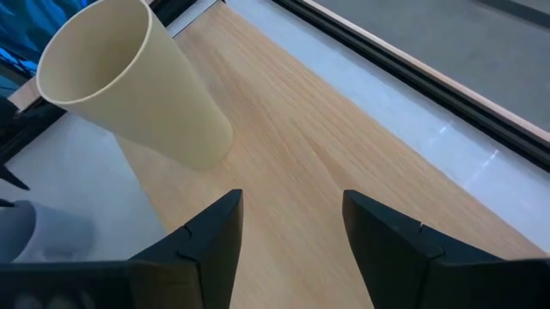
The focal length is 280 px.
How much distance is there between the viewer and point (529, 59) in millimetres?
1267

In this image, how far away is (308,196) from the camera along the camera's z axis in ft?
0.720

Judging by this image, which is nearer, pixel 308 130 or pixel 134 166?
pixel 308 130

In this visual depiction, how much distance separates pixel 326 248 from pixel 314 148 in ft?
0.261

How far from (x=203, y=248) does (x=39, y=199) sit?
587 millimetres

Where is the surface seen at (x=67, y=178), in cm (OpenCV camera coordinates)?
(-36.6, 4.4, 49.0)

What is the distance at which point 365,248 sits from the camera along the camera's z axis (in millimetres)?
88

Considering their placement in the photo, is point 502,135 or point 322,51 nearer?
point 502,135

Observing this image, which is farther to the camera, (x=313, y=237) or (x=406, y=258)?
(x=313, y=237)

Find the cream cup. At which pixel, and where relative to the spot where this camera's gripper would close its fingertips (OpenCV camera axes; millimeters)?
[130, 81], offset (-84, -55, 32)

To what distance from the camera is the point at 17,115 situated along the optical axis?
20.65 inches

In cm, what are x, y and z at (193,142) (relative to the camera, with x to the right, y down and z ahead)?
(-6.1, -0.9, 21.2)

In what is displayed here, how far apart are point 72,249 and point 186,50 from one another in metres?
0.352

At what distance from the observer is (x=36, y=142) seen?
21.68 inches

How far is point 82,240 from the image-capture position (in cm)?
42.9

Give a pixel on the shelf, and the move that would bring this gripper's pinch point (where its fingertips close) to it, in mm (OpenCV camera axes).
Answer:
(344, 163), offset (45, -11, 113)

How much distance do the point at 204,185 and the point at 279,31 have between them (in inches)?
14.28

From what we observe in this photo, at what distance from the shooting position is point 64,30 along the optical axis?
0.543ft

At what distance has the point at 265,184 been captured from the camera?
23.3cm
